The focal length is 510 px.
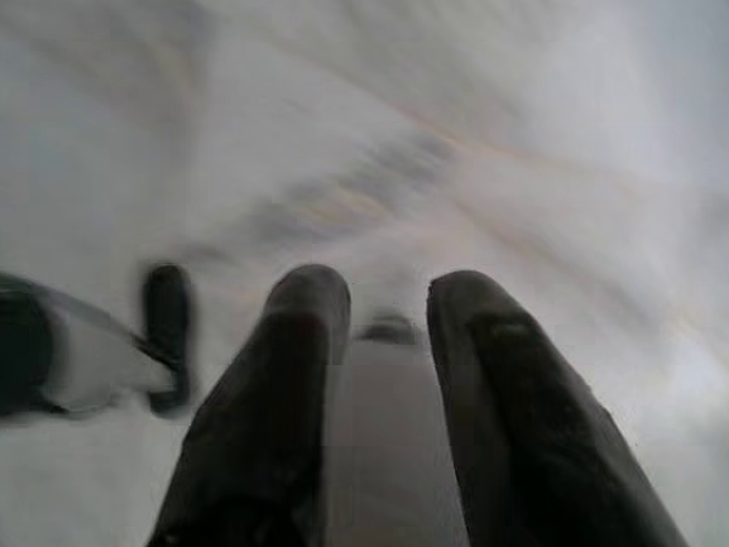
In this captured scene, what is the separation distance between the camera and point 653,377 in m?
0.629

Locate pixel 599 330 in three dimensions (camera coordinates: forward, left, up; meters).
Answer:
(0.627, -0.284, -0.069)

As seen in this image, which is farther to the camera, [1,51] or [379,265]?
[1,51]

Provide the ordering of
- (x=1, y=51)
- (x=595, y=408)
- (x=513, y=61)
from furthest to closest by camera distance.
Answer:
(x=1, y=51), (x=513, y=61), (x=595, y=408)

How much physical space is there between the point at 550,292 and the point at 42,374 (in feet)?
1.737

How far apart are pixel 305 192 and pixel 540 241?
0.294 metres

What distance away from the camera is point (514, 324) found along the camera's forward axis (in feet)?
0.242

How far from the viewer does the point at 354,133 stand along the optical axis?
0.626 m

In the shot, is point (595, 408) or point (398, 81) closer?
point (595, 408)

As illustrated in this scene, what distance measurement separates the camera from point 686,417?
0.631 metres

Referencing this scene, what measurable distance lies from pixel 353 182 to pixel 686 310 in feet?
1.415

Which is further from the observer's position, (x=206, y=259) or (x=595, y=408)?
(x=206, y=259)

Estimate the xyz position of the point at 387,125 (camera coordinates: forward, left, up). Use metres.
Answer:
(0.623, -0.027, 0.182)

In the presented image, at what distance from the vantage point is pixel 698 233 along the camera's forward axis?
61.4cm

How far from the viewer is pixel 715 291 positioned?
61.8 centimetres

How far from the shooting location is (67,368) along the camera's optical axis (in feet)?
1.193

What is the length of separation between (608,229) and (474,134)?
198mm

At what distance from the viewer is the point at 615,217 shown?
0.617 meters

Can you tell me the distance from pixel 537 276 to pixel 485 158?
15.6cm

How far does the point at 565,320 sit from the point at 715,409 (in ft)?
0.688

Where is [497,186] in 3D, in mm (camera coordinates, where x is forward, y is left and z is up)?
(620, -160, 106)

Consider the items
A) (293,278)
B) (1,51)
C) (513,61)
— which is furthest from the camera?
(1,51)

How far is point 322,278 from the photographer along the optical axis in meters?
0.092
